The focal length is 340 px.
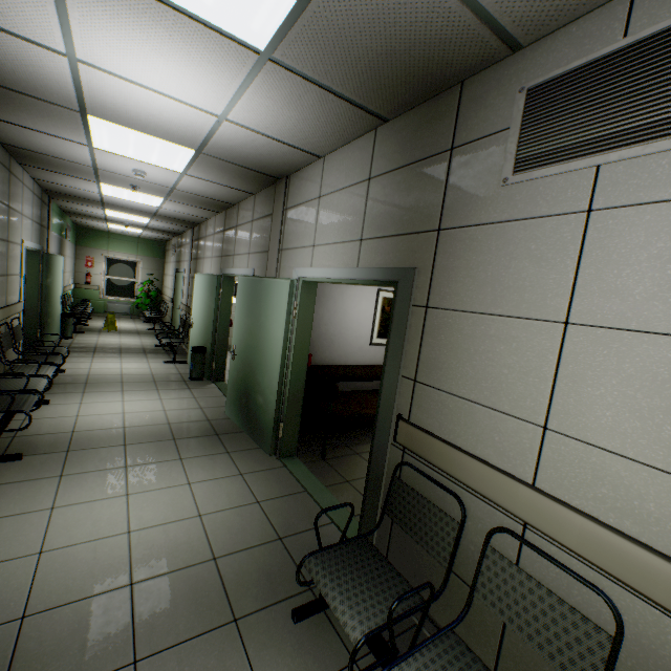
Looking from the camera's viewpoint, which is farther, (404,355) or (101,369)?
(101,369)

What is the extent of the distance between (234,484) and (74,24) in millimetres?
3560

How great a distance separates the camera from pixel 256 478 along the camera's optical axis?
11.2 ft

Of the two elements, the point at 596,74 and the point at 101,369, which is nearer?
the point at 596,74

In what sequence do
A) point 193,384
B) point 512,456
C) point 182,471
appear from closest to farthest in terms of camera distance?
point 512,456 < point 182,471 < point 193,384

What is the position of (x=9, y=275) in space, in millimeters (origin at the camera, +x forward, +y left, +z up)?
(5012, 4863, 901)

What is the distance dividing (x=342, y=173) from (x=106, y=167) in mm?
3700

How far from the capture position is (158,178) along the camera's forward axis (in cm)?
487

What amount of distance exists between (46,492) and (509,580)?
3.46 metres

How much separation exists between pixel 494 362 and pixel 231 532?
7.68 ft

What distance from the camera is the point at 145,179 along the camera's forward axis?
5.02 m

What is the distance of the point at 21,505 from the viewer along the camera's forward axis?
262 cm

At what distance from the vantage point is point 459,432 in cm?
192

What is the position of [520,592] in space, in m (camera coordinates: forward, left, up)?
(1.47, -0.81, -1.13)

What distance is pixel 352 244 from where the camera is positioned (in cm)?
288

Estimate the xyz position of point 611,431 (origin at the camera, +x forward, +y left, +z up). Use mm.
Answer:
(1340, -1103, -383)

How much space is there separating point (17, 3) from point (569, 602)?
4.07 metres

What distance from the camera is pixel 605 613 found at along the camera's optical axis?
4.35ft

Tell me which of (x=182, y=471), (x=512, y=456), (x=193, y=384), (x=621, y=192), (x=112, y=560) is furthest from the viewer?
(x=193, y=384)

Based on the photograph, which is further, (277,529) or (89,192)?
(89,192)

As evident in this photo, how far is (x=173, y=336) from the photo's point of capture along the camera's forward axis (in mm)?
8328

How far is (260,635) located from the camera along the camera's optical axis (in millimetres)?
1880

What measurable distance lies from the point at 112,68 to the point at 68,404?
419 cm
